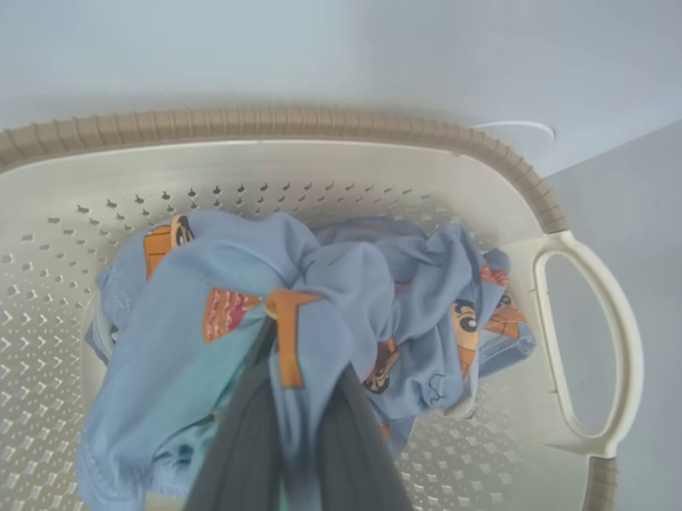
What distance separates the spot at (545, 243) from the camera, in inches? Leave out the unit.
7.4
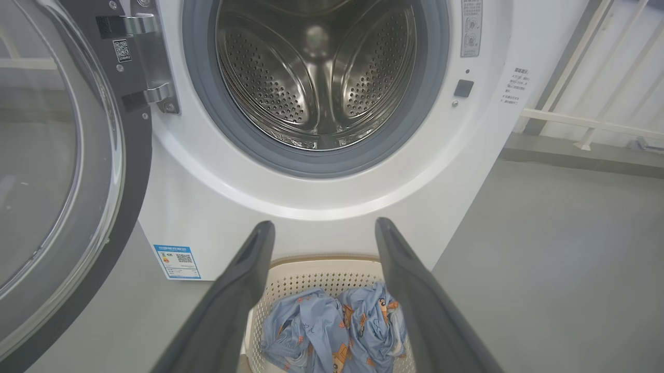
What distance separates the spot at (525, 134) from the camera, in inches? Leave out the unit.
52.2
